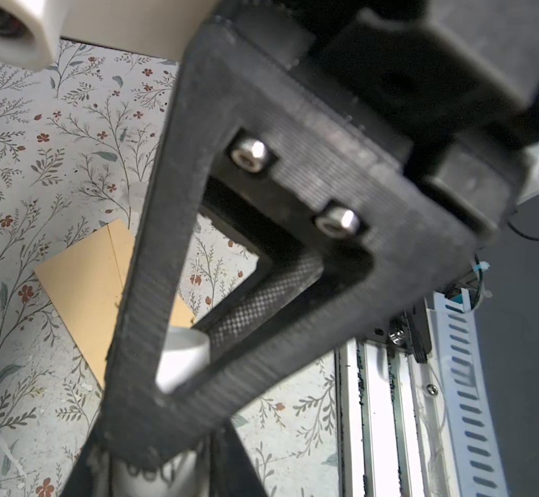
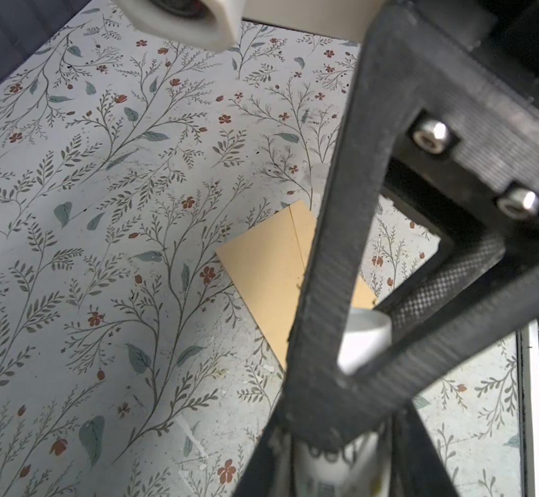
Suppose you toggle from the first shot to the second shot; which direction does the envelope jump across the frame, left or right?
Right
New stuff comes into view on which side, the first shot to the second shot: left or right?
Left
